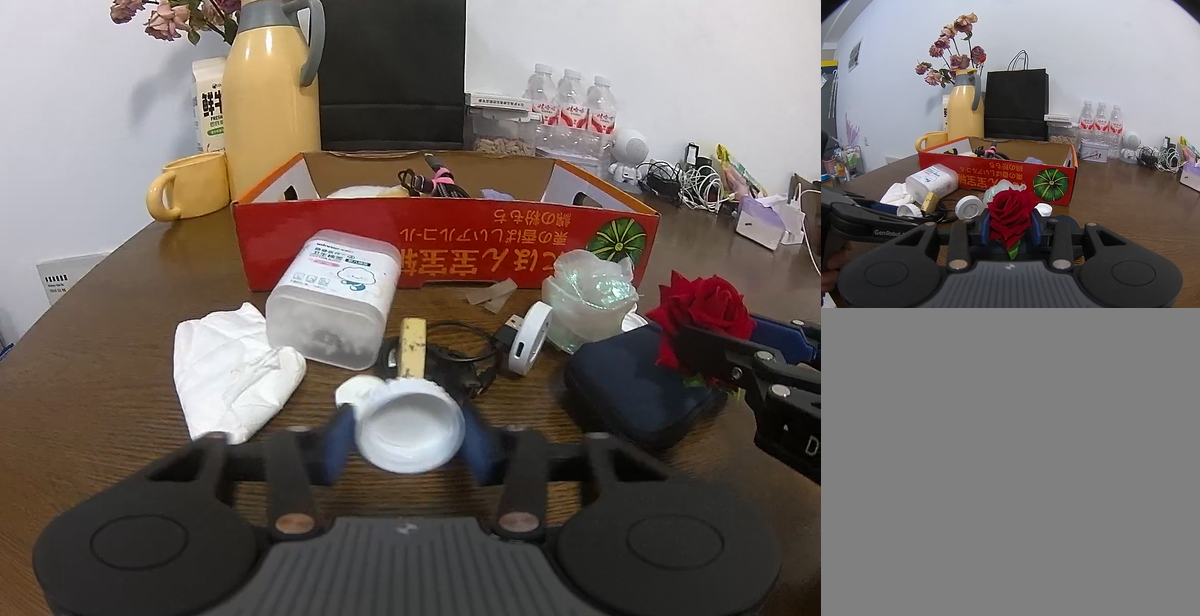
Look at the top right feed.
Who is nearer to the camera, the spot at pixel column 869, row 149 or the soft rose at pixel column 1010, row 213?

The nearer one is the soft rose at pixel column 1010, row 213.

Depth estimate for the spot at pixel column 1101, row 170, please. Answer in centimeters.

The camera is 49.0 cm from the spot at pixel column 1101, row 170.

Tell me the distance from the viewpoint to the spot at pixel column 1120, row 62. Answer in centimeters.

It's roughly 53.9 cm from the lens.

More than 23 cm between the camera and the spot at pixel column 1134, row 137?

yes

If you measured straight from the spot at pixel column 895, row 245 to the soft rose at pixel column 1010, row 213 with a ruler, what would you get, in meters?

Around 0.083 m, point to point.

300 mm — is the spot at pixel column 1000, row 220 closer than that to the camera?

yes

